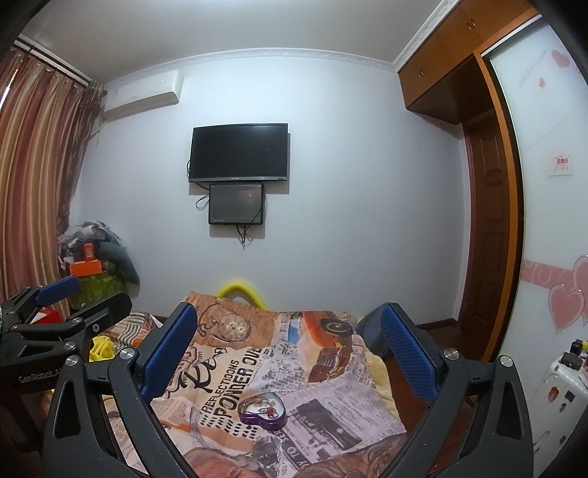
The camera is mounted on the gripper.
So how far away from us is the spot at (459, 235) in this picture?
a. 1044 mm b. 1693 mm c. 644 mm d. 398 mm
b. 1693 mm
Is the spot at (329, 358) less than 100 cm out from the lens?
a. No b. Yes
b. Yes
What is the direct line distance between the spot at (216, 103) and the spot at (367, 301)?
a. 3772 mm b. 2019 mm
b. 2019 mm
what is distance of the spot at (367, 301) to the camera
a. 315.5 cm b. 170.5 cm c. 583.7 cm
b. 170.5 cm
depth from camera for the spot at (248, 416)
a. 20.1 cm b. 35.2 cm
b. 35.2 cm
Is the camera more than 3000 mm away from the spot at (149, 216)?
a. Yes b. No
b. No
